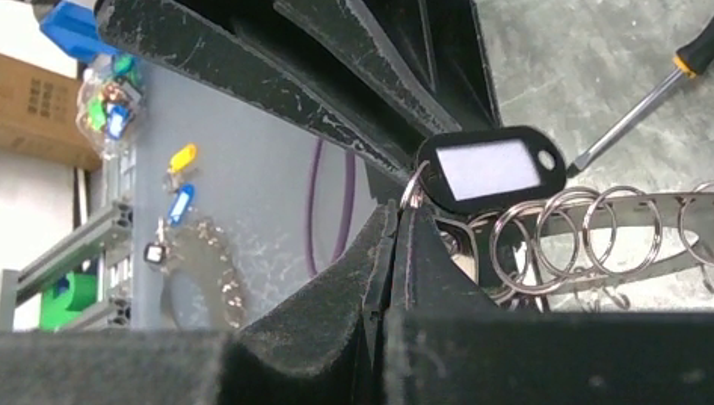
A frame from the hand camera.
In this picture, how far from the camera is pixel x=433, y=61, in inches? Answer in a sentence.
The distance between the lens and pixel x=433, y=61 is 7.3 inches.
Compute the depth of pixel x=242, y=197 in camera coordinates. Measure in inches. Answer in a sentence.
The range from the camera to pixel x=242, y=197 is 26.7 inches.
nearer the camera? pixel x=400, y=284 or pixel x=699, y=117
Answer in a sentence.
Comparing pixel x=400, y=284 with pixel x=699, y=117, the nearer to the camera is pixel x=400, y=284.
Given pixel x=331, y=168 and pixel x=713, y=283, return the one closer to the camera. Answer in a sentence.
Of pixel x=331, y=168 and pixel x=713, y=283, the camera is closer to pixel x=713, y=283.
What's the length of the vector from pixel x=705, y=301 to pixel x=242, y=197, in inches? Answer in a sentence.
The segment joining pixel x=705, y=301 and pixel x=242, y=197 has a length of 17.8 inches.
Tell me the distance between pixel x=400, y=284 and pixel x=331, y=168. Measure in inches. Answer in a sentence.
The segment joining pixel x=400, y=284 and pixel x=331, y=168 has a length of 19.4 inches.
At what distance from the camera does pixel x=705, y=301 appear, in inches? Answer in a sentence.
The distance between the lens and pixel x=705, y=301 is 13.8 inches.
